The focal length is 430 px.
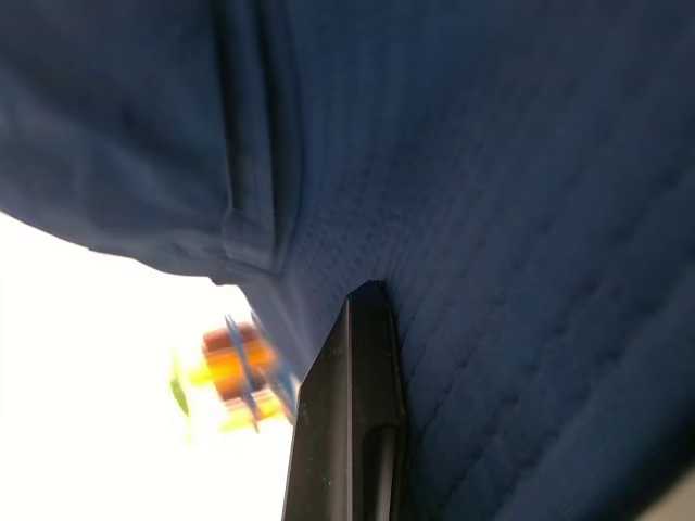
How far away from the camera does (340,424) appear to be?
0.212 feet

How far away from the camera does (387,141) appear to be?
0.087m

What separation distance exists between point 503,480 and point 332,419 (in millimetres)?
27

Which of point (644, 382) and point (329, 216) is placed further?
point (329, 216)

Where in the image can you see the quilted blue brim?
[521,217]

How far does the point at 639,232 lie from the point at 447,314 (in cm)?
3.1

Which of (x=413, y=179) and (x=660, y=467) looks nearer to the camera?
(x=660, y=467)

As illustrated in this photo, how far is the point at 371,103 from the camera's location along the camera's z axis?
0.086 metres

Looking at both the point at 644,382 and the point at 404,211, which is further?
the point at 404,211

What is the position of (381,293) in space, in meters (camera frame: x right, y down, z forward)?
(0.007, 0.007, 0.089)

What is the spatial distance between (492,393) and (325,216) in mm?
67

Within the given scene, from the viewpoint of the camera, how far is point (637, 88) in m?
0.063

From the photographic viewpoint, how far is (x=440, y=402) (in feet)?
0.221

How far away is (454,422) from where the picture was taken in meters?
0.065

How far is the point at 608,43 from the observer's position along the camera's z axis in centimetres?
6.6

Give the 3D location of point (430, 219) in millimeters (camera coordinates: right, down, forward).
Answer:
(15, -8, 77)

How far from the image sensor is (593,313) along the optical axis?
0.220 feet
